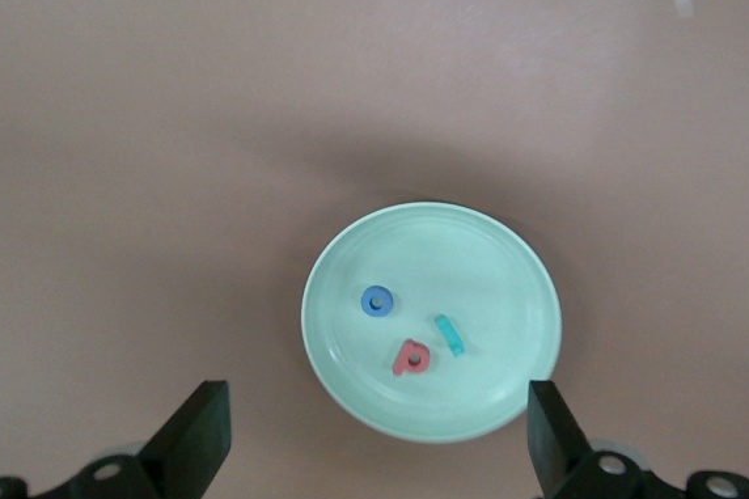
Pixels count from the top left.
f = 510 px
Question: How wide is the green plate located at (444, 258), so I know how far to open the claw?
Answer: 7.9 in

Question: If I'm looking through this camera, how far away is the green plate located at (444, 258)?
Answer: 15.8 in

